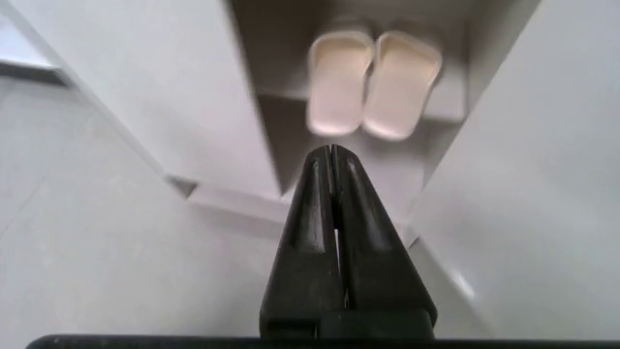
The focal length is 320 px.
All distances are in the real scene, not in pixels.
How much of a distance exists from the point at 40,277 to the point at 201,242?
0.403 meters

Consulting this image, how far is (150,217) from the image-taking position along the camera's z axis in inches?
31.89

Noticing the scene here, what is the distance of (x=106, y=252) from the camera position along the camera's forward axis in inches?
30.35

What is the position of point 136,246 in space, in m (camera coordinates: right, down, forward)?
(-0.421, 0.180, 0.773)

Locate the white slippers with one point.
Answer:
(372, 82)

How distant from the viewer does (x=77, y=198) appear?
86.4 centimetres

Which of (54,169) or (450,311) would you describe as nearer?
(450,311)

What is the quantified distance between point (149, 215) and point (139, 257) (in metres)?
0.109

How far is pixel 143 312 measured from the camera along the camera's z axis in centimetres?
69.6

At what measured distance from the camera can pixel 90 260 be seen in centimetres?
76.4

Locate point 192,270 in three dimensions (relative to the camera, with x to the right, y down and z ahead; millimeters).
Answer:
(-267, 225, 728)

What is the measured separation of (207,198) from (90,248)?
31.5cm

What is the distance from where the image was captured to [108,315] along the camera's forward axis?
703 millimetres

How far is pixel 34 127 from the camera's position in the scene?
0.994 m

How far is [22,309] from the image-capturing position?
0.735 m

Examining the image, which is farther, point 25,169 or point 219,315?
point 25,169

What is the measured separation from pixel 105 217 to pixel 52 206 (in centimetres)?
17.1

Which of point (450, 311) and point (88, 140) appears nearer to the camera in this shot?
point (450, 311)
